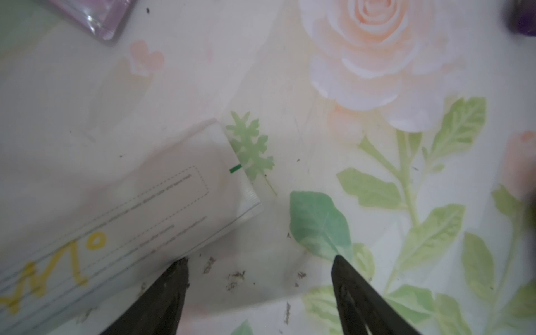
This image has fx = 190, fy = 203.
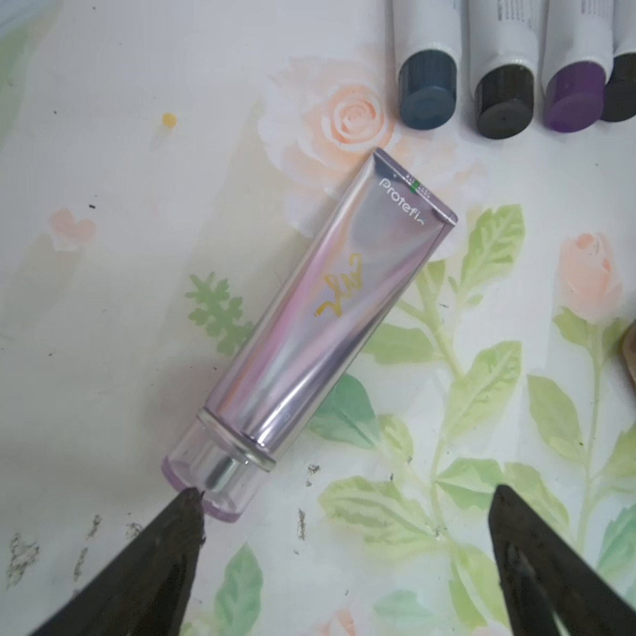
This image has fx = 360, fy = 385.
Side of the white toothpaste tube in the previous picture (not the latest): left.
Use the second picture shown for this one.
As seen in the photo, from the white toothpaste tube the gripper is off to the left.
